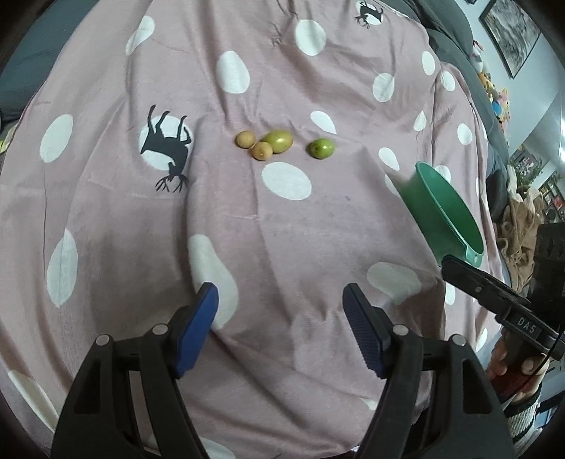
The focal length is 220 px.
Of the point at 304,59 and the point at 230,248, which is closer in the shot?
the point at 230,248

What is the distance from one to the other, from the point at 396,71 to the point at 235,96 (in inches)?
13.97

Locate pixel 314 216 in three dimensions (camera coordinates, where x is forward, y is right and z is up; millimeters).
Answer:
(252, 37, 16)

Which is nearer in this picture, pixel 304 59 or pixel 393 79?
pixel 304 59

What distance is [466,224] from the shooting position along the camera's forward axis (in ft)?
1.08

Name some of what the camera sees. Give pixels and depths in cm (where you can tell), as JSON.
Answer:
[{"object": "green fruit", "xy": [320, 148], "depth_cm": 31.7}, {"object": "yellow-green fruit", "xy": [278, 141], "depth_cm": 28.2}, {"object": "green bowl", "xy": [445, 208]}]

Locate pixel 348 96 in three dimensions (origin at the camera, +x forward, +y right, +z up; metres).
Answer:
(0.357, 0.131, 0.266)

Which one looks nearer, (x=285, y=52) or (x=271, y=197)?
(x=271, y=197)

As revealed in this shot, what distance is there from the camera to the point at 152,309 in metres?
0.13

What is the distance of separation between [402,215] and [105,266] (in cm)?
35.3

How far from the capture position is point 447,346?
0.06 meters

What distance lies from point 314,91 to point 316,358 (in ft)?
1.32

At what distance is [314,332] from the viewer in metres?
0.14

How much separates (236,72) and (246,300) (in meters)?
0.29

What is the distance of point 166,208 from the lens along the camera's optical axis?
0.19 meters

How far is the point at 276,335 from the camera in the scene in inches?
5.20

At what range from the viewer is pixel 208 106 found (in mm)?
232

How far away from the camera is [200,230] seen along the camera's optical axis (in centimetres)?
15.6
